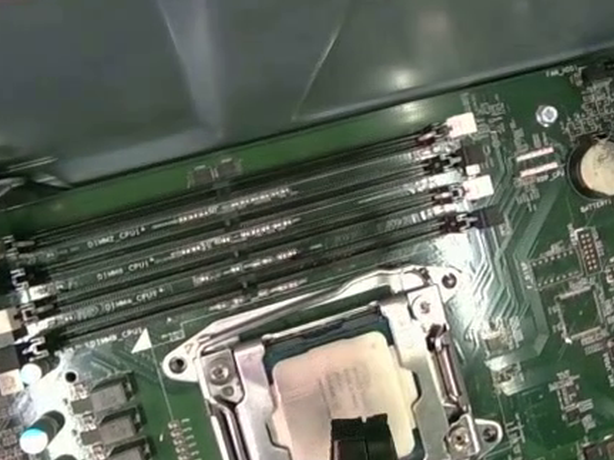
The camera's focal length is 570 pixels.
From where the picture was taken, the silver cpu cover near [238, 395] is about 183mm away.
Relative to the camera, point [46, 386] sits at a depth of 178mm.
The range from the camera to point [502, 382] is 197mm.
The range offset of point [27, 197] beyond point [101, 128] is 43mm.
